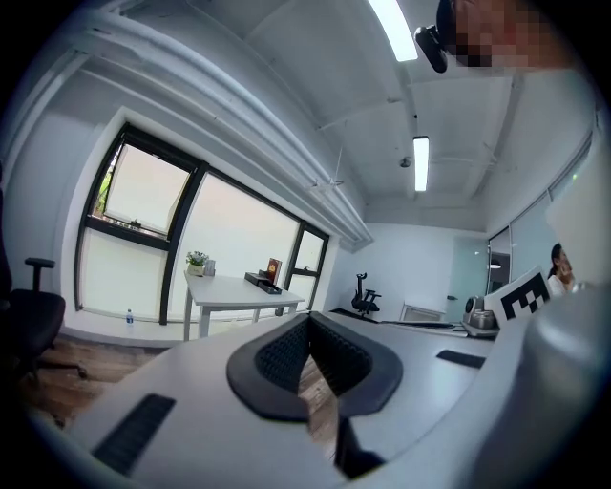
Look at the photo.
Seen from the camera, the spot at [419, 263] lies at a depth of 2.71 m.
From the camera's viewpoint, the farther of the spot at [196, 269] and the spot at [259, 239] is the spot at [259, 239].
The camera's distance to the spot at [262, 243] comes out to 1.95 m.
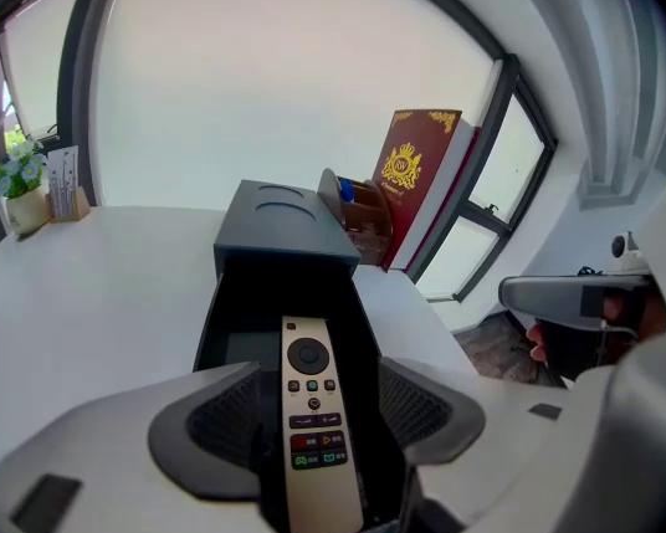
Seen from the camera, the spot at [342, 249] lies at a depth of 0.20 m.
From the camera's viewpoint, the farther of the spot at [446, 137] and the spot at [482, 246] is the spot at [482, 246].
The camera's distance to the spot at [399, 204] comes out to 0.29 m.
